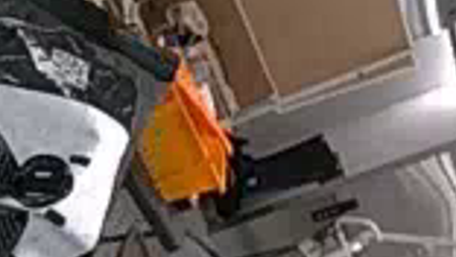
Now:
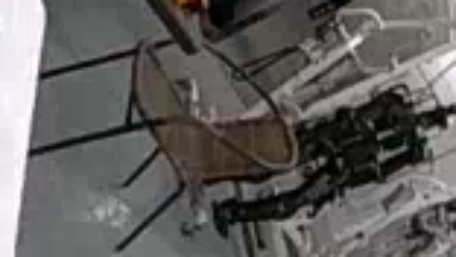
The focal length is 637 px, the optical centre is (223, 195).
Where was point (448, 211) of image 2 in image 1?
out of view
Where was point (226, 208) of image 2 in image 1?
out of view
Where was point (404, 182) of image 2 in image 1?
out of view
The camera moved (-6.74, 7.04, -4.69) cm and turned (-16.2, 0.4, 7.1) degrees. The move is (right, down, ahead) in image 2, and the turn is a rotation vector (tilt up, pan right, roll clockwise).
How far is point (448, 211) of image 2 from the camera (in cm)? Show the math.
In image 1: out of view, so can't triangulate
Depth by eye: about 402.0 cm
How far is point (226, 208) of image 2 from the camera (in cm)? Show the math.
In image 1: out of view, so can't triangulate
Depth by eye: about 350.5 cm
